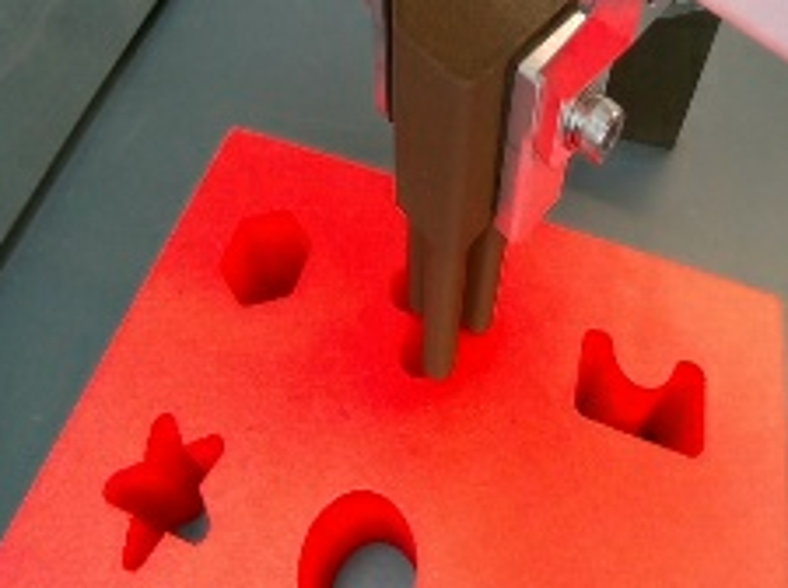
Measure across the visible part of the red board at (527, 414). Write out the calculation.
True span ~ 24.2 cm
Edges: (71, 414), (786, 414)
Span in the image = 786 - 71 = 715 px
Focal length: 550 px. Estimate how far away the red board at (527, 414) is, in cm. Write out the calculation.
Depth = focal length * true span / span in the image = 550 * 24.2 / 715 = 18.6 cm
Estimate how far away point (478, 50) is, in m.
0.118
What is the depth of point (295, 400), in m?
0.187
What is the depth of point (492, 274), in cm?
16.9
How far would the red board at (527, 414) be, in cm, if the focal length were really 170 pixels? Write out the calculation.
Depth = focal length * true span / span in the image = 170 * 24.2 / 715 = 5.8 cm
